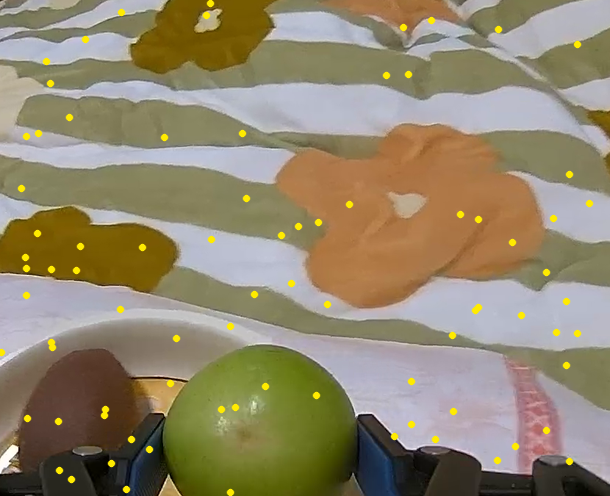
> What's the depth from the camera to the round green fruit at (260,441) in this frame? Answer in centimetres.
10.9 centimetres
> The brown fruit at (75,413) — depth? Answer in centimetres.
18.3 centimetres
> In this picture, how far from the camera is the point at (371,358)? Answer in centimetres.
24.9 centimetres
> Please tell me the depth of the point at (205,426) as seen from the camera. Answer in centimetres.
11.3 centimetres
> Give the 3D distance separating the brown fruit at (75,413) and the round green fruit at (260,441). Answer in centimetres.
10.8 centimetres
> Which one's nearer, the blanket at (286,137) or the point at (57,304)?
the point at (57,304)
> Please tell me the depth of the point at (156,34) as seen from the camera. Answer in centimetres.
82.6 centimetres
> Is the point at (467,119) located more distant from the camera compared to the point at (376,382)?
yes
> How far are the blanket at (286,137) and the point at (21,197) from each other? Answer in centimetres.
35.2 centimetres
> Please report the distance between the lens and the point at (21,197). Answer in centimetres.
64.9 centimetres
